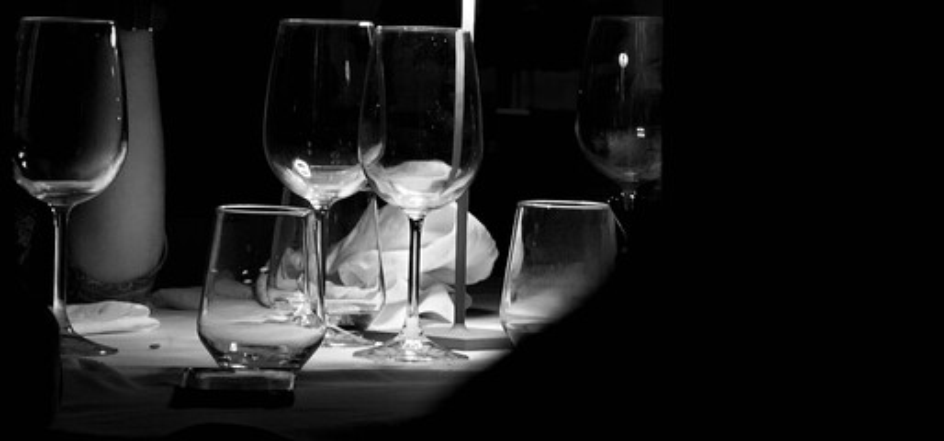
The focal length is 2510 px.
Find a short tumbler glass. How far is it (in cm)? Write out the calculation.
Position in the image: (258, 296)
Edges: (259, 206), (261, 368)
Span in pixels = √((261 − 259)² + (368 − 206)²) = 162 px
Real span ≈ 9.9 cm
Distance from the camera = focal length × real span / span in pixels = 2510 × 9.9 / 162 = 153.4 cm
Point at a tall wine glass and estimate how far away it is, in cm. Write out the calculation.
Position in the image: (68, 131)
Edges: (68, 21), (68, 355)
Span in pixels = 355 − 21 = 334 px
Real span ≈ 22.0 cm
Distance from the camera = focal length × real span / span in pixels = 2510 × 22.0 / 334 = 165.3 cm
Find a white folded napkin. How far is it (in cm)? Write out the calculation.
Position in the image: (111, 316)
Edges: (68, 316), (158, 322)
Span in pixels = √((158 − 68)² + (322 − 316)²) = 90 px
Real span ≈ 6.3 cm
Distance from the camera = focal length × real span / span in pixels = 2510 × 6.3 / 90 = 175.7 cm
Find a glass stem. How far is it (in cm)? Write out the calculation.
Position in the image: (61, 267)
Edges: (59, 206), (61, 331)
Span in pixels = √((61 − 59)² + (331 − 206)²) = 125 px
Real span ≈ 8.4 cm
Distance from the camera = focal length × real span / span in pixels = 2510 × 8.4 / 125 = 168.7 cm
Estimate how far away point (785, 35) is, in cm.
141.1
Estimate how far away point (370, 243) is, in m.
1.814
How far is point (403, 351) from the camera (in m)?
1.678
